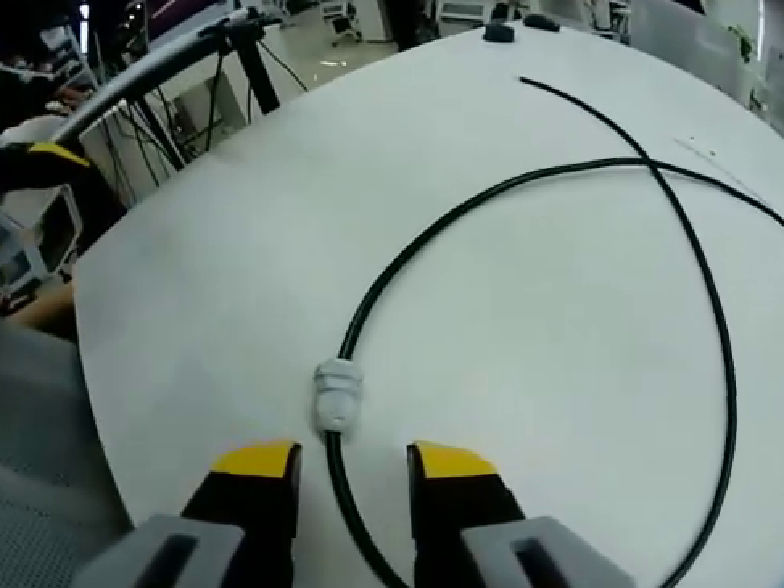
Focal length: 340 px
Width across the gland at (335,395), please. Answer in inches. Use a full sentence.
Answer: The gland at (335,395) measures 0.8 inches across.
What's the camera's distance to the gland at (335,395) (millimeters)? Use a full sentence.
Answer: The distance from the camera to the gland at (335,395) is 143 millimeters.
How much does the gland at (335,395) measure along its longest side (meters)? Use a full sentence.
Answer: Tip to tip, the gland at (335,395) measures about 0.033 meters.
